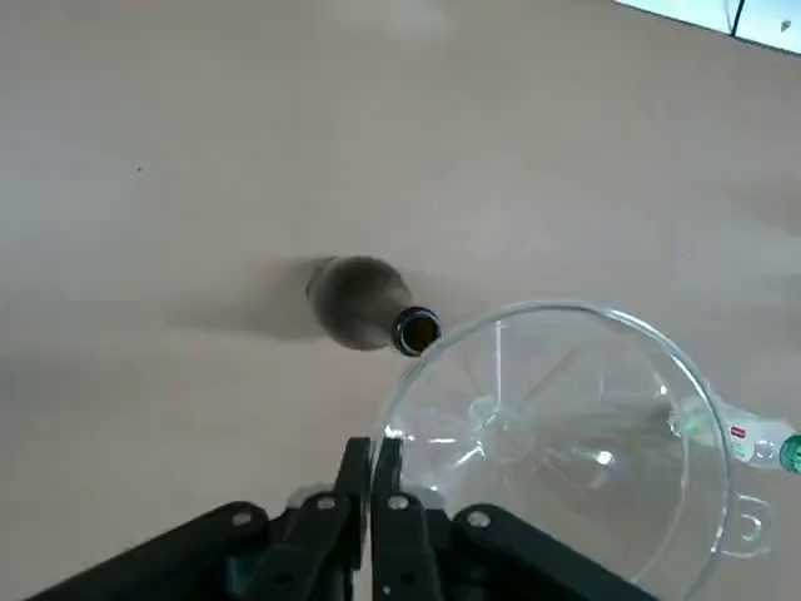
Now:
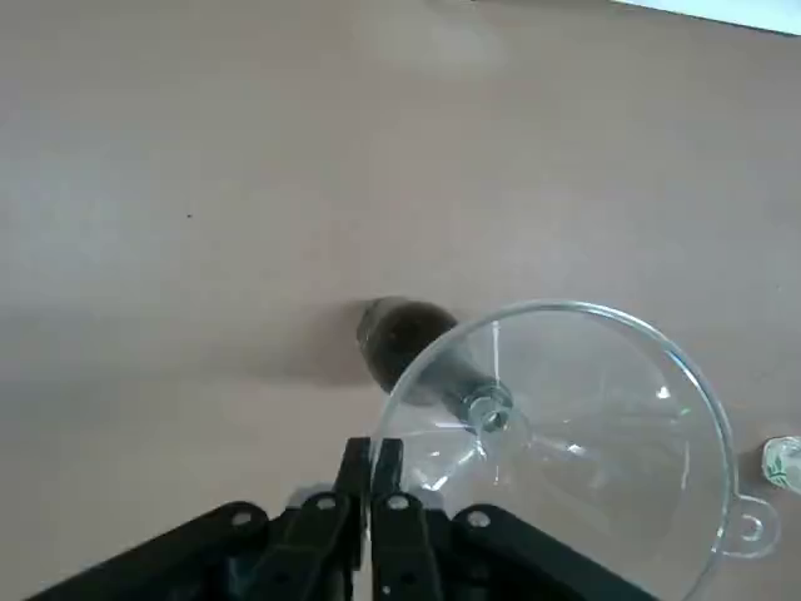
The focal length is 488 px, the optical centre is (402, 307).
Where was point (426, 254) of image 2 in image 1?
[374, 218]
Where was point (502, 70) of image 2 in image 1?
[451, 45]
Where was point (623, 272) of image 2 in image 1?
[557, 241]
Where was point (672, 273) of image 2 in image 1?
[600, 244]
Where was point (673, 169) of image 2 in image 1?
[605, 148]
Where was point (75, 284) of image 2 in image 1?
[21, 234]
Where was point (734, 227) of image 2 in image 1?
[655, 204]
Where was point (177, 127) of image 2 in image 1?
[128, 79]
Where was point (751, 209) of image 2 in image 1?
[671, 189]
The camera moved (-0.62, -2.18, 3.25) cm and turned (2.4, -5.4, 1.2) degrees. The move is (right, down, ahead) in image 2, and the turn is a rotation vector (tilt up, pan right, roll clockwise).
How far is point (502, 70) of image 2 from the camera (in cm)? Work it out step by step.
Match in image 1: (451, 45)
Lens distortion: small
Corrected for the turn = (451, 45) rotated by (-2.4, 5.4, -1.2) degrees = (491, 66)
Disparity in x = 491 - 502 = -11 px
Pixels from centre = 491 - 402 = 89 px
Depth = (focal length * move right - pixels from centre * move ahead) / disparity = (488 * (-0.62) - 89 * 3.25) / (-11) = (-302.56 - 289.25) / (-11) = -591.81 / (-11) = 53.8 cm
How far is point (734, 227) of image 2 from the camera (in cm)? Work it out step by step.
Match in image 1: (655, 204)
Lens distortion: small
Corrected for the turn = (655, 204) rotated by (-2.4, 5.4, -1.2) degrees = (712, 214)
Disparity in x = 712 - 734 = -22 px
Pixels from centre = 712 - 402 = 310 px
Depth = (focal length * move right - pixels from centre * move ahead) / disparity = (488 * (-0.62) - 310 * 3.25) / (-22) = (-302.56 - 1007.5) / (-22) = -1310.06 / (-22) = 59.5 cm
